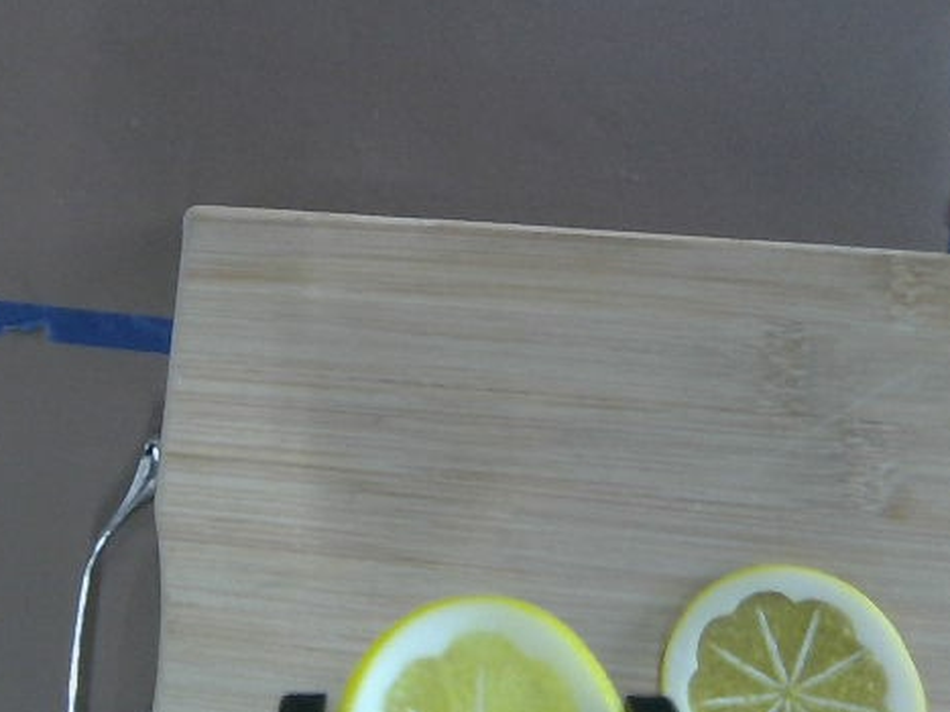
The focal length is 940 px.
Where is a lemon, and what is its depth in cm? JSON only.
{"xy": [782, 645], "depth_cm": 23.4}
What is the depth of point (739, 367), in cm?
24.2
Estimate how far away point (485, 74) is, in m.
0.266
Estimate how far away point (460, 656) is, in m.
0.155
